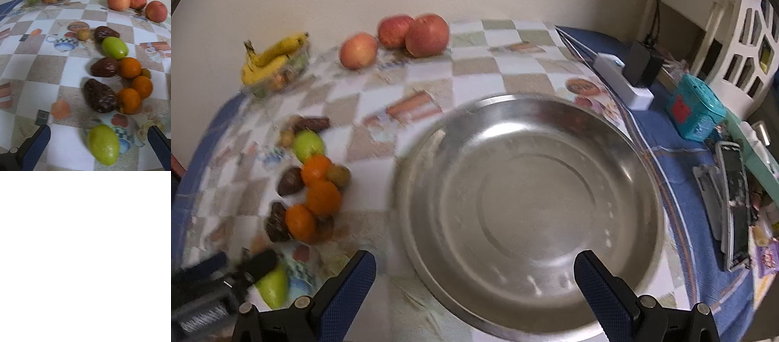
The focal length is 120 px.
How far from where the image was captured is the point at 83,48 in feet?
0.727

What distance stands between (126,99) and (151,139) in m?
0.065

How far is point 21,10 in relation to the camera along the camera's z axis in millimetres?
316

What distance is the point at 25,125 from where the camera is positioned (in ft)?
0.508

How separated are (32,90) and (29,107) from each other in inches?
1.12

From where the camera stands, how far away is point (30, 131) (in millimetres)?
151

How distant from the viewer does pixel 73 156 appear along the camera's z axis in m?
0.137

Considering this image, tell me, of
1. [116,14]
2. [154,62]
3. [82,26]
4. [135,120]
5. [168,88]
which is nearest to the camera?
[135,120]

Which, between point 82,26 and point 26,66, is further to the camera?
point 82,26

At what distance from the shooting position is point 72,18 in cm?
26.6

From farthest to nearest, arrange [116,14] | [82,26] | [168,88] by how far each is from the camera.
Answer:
1. [116,14]
2. [82,26]
3. [168,88]

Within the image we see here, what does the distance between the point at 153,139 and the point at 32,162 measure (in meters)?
0.105

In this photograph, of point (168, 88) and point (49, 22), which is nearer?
point (168, 88)

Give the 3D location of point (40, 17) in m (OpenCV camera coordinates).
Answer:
(-0.132, -0.193, 0.275)

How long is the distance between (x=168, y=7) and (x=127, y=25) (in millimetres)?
329

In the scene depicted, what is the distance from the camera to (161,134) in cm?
7.8

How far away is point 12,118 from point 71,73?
0.126m

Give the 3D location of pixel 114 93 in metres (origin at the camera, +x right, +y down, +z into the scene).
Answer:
(0.038, 0.011, 0.150)

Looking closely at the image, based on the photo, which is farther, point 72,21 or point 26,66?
point 72,21

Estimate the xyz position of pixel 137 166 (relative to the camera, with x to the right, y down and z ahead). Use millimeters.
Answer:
(73, 118, 127)

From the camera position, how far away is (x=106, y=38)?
7.63 inches

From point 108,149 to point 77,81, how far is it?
0.114 metres

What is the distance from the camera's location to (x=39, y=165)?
0.129 meters
